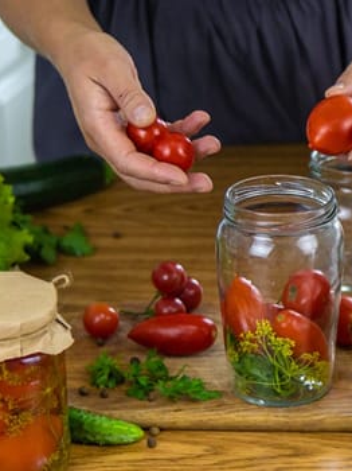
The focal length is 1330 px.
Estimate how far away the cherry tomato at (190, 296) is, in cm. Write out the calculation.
Edge pixels: (189, 276), (189, 312)
Actual size ≈ 4.3 cm
Size in the image = 312 − 276 = 36 px
Distance from the camera = focal length × actual size ÷ size in the image = 1330 × 4.3 ÷ 36 = 158.9 cm
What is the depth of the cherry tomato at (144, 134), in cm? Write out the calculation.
Edge pixels: (125, 130), (169, 130)
Actual size ≈ 5.1 cm
Size in the image = 169 − 125 = 44 px
Distance from the camera = focal length × actual size ÷ size in the image = 1330 × 5.1 ÷ 44 = 154.2 cm
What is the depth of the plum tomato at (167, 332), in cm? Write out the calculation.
Edge pixels: (127, 334), (217, 334)
Actual size ≈ 10.2 cm
Size in the image = 217 − 127 = 90 px
Distance from the camera = focal length × actual size ÷ size in the image = 1330 × 10.2 ÷ 90 = 150.7 cm
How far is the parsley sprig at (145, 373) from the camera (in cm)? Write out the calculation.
Edge pixels: (92, 387), (217, 390)
Actual size ≈ 13.5 cm
Size in the image = √((217 − 92)² + (390 − 387)²) = 125 px
Distance from the camera = focal length × actual size ÷ size in the image = 1330 × 13.5 ÷ 125 = 143.6 cm
